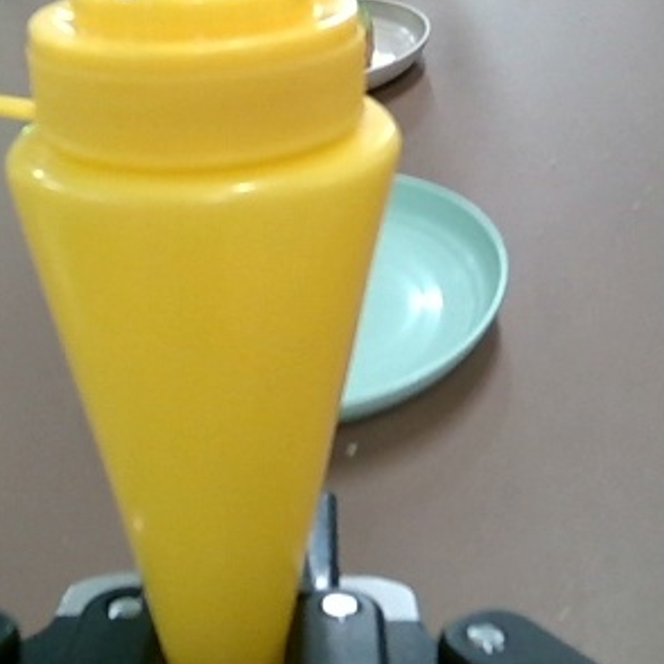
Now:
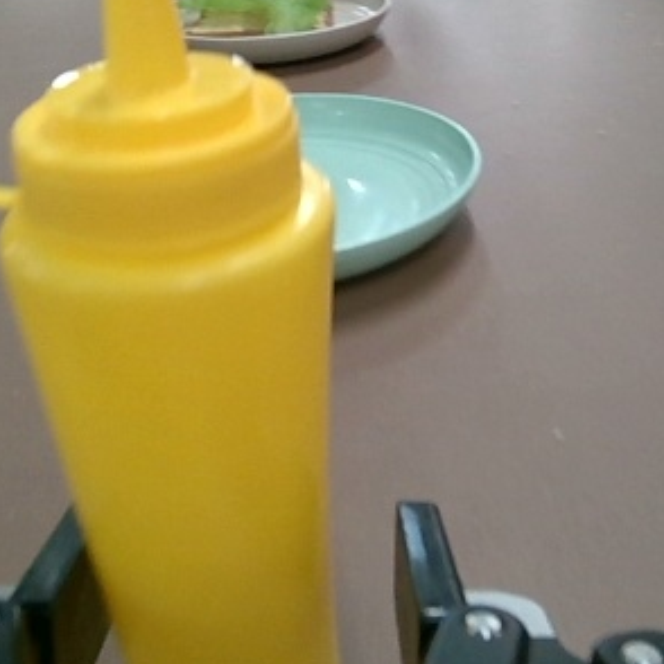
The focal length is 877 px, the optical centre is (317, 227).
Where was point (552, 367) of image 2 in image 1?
[565, 527]
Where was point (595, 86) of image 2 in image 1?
[636, 139]
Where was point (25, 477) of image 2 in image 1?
hidden
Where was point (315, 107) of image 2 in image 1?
hidden
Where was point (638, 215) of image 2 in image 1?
out of view
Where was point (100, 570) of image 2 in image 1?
on the gripper
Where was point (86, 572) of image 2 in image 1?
on the gripper
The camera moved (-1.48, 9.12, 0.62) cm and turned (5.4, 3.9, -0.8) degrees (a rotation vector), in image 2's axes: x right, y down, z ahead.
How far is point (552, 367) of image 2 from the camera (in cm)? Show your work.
Same point in image 1: (565, 527)
Lens distortion: small
Corrected for the turn = (565, 527) rotated by (-5.4, -3.9, 0.8) degrees = (505, 620)
Disparity in y = 620 - 367 = 253 px
Pixels from centre = 620 - 227 = 393 px
Depth = (focal length * move down - pixels from centre * move ahead) / disparity = (877 * 9.12 - 393 * 0.62) / 253 = (7998.24 - 243.66) / 253 = 7754.58 / 253 = 30.7 cm
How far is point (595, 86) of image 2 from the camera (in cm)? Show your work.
Same point in image 1: (636, 139)
Lens distortion: small
Corrected for the turn = (636, 139) rotated by (-5.4, -3.9, 0.8) degrees = (569, 227)
Disparity in y = 227 - 86 = 141 px
Pixels from centre = 227 - 227 = 0 px
Depth = (focal length * move down - pixels from centre * move ahead) / disparity = (877 * 9.12 - 0 * 0.62) / 141 = (7998.24 - 0) / 141 = 7998.24 / 141 = 56.7 cm
